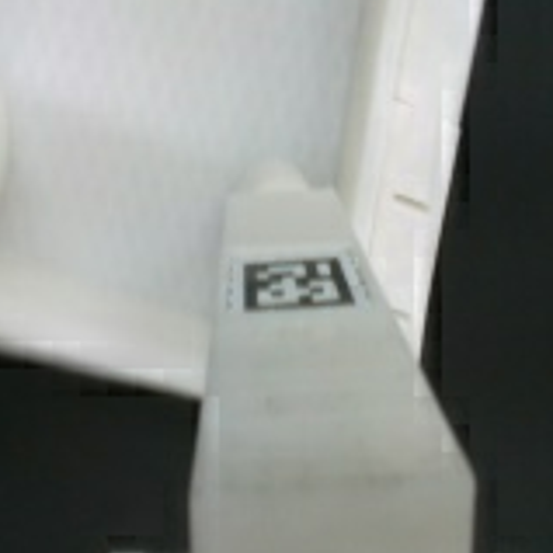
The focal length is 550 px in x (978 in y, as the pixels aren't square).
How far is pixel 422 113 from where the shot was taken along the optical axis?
0.541 ft

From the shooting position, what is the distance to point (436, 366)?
210mm

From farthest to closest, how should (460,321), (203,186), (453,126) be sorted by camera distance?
(460,321) > (203,186) > (453,126)

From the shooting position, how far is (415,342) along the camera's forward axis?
176mm

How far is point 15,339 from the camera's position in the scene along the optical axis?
163 mm

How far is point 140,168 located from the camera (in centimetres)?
18.3

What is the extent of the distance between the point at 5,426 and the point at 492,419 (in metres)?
0.181

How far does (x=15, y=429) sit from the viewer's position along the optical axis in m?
0.193

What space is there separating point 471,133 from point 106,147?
0.127 meters

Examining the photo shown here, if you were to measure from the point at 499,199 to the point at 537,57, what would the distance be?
1.20 inches

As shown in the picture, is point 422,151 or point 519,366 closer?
point 422,151

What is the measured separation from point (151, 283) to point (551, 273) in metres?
0.150

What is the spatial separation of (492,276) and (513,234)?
0.011 m

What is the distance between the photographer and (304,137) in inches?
7.40

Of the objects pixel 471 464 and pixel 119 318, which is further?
pixel 471 464

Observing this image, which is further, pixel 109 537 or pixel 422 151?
pixel 109 537

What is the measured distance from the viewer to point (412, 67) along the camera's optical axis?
6.41 inches

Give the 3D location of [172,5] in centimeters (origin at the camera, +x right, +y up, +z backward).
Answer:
(-3.3, 4.8, -17.7)

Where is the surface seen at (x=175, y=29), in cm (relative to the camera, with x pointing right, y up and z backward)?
(-3.2, 4.4, -17.8)

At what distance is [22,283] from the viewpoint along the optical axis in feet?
0.575

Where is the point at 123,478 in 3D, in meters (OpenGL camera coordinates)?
(-0.056, -0.042, -0.201)

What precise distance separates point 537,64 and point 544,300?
0.051 meters

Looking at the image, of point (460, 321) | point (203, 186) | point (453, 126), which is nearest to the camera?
point (453, 126)
